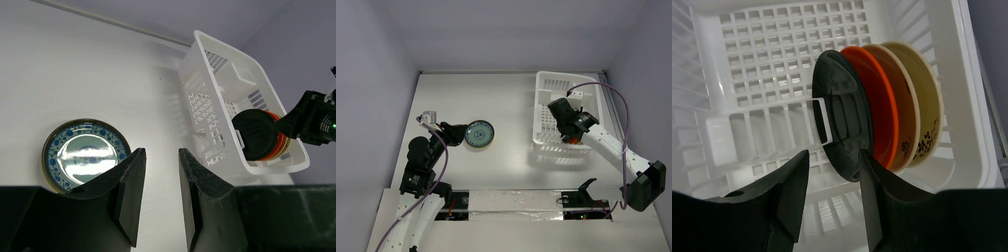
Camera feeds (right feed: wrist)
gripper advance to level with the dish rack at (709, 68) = 15.6 centimetres
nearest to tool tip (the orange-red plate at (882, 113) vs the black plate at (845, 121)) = The orange-red plate
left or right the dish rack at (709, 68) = Left
